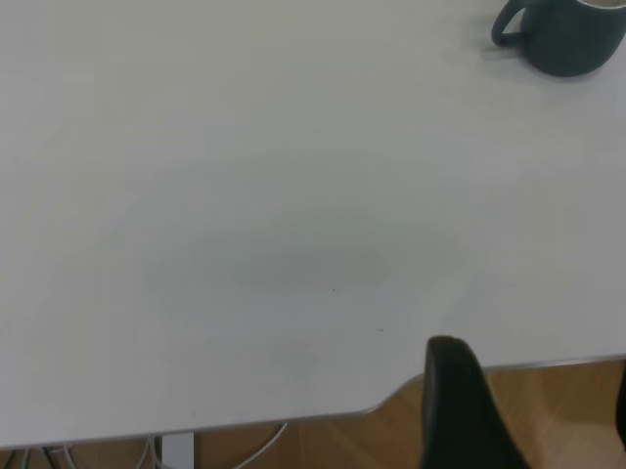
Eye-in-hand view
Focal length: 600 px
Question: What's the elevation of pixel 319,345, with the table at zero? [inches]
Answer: It's 0.0 in up.

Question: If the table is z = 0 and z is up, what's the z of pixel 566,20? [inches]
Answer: Its height is 2.6 in.

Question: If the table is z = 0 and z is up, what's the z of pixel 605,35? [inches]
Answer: It's 2.4 in up.

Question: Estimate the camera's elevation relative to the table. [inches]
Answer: It's 17.9 in up.

